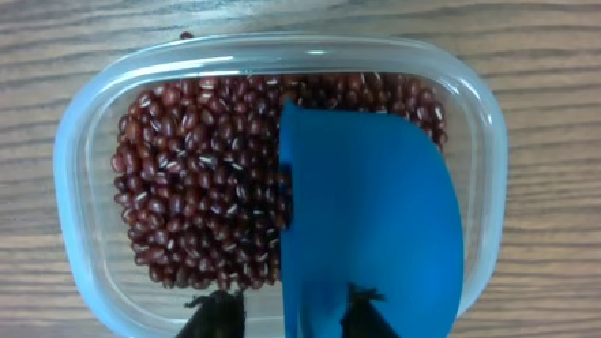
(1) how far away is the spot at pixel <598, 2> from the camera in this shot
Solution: 21.5 cm from the camera.
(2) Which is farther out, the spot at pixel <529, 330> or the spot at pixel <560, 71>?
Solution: The spot at pixel <529, 330> sits farther back.
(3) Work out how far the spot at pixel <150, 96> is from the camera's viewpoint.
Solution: The depth is 17.0 cm.
